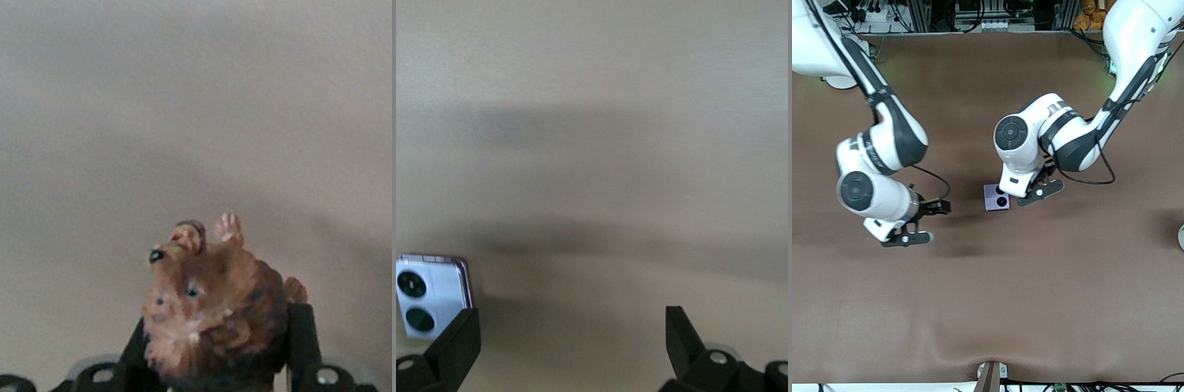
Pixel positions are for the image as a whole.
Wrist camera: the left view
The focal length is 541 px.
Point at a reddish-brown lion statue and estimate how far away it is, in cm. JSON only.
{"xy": [210, 325], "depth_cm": 11.3}
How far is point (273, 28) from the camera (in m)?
0.234
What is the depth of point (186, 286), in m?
0.115
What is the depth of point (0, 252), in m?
0.296
